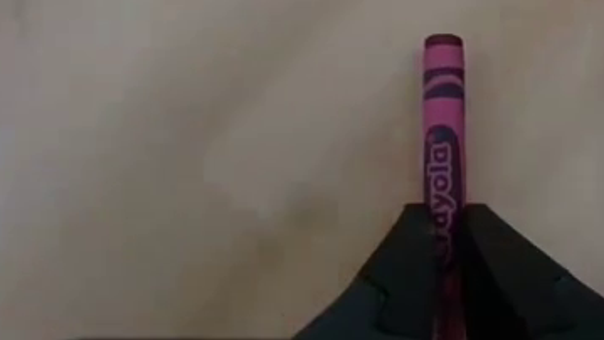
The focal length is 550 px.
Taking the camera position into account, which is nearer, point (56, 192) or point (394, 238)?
point (394, 238)

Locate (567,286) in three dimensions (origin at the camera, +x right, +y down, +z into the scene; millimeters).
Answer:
(35, 15, 67)

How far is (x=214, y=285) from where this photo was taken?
4.49 inches

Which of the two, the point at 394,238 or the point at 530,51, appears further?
the point at 530,51

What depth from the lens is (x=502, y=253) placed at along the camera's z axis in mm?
79

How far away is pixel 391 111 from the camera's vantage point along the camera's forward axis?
11.2cm

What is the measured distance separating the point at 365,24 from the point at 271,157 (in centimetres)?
3.5

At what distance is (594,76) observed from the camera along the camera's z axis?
10.5 cm

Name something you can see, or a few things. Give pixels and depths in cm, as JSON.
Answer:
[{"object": "wrapped shaft", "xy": [441, 223], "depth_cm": 9.7}]

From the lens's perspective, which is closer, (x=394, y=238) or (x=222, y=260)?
(x=394, y=238)

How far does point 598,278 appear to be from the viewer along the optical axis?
101mm

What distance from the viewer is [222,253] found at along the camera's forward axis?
11.4 cm

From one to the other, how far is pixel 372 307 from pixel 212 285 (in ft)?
0.180

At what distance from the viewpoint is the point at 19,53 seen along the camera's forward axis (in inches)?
5.01

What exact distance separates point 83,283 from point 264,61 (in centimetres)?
5.8

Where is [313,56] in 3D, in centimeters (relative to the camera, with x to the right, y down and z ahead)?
(0.3, -2.4, 11.6)

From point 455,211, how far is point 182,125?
59 millimetres

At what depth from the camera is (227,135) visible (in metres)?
0.117
